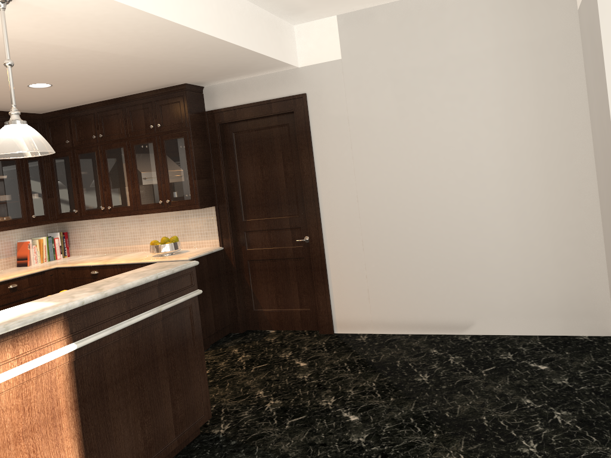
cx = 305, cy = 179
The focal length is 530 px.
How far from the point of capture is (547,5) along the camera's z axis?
4.23 metres

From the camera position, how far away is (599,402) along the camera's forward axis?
314 cm

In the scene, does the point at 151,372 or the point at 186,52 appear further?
the point at 186,52

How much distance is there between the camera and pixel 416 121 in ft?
15.3

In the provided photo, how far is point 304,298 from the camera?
5.29m

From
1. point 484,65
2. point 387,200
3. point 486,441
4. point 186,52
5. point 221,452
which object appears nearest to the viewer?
point 486,441

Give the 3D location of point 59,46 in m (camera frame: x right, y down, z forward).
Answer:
(-1.63, -0.88, 3.50)

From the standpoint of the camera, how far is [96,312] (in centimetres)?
257

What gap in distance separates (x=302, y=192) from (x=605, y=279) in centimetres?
270

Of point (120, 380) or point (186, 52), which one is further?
point (186, 52)

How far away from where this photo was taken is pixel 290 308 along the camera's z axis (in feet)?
17.6

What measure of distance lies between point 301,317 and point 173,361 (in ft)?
7.77

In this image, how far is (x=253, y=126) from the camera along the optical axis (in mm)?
5388

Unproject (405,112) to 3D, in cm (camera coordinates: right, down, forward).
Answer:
(89, -60, 471)

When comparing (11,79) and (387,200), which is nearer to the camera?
(11,79)

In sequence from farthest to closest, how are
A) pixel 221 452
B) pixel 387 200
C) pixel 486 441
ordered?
1. pixel 387 200
2. pixel 221 452
3. pixel 486 441

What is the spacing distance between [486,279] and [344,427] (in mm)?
1975

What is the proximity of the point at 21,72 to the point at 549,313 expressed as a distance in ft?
15.2

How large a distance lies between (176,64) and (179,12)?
1098 mm

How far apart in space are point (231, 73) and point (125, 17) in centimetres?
192

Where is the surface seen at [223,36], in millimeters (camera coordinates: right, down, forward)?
(-594, -1033, 3816)

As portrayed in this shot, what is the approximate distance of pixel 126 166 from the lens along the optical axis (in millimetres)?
5566

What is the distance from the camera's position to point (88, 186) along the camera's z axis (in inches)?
228
